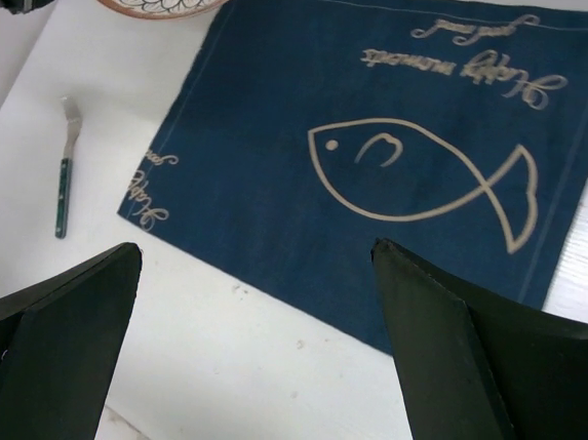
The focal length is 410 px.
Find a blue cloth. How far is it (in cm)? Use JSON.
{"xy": [342, 117], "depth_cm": 44.2}
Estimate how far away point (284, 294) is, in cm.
41.1
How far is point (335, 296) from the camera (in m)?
0.39
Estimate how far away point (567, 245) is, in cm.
33.5
